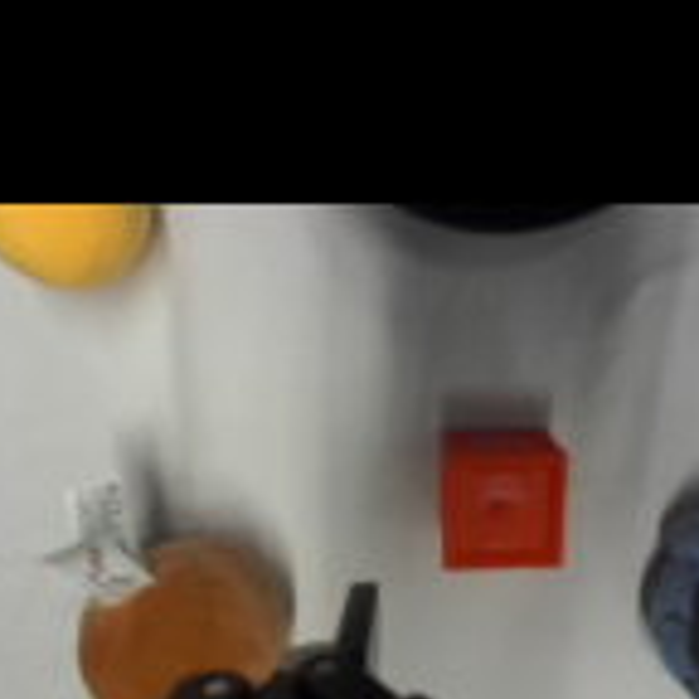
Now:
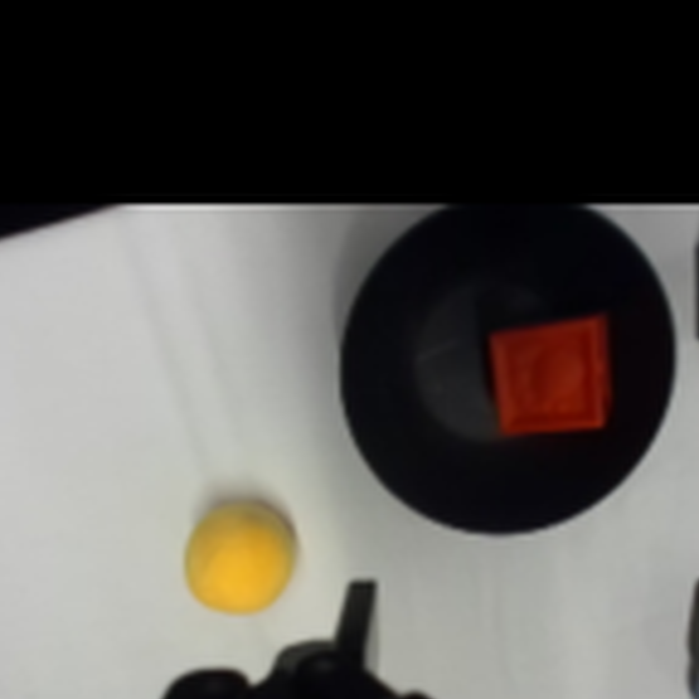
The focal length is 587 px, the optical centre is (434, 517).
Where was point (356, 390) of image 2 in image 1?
out of view
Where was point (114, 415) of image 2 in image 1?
out of view
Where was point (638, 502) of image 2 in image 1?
[647, 309]
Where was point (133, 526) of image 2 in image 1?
out of view
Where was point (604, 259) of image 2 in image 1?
out of view
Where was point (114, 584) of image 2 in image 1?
out of view
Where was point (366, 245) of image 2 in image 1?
out of view
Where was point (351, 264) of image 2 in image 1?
out of view
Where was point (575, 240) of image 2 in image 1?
out of view
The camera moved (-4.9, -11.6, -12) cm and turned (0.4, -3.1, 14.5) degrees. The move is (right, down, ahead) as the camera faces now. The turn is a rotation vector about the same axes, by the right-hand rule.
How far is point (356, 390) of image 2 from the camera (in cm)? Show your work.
Match in image 1: out of view, so can't triangulate
Depth ~ 32.8 cm
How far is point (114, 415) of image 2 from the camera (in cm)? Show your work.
Match in image 1: out of view, so can't triangulate
Depth ~ 37.7 cm
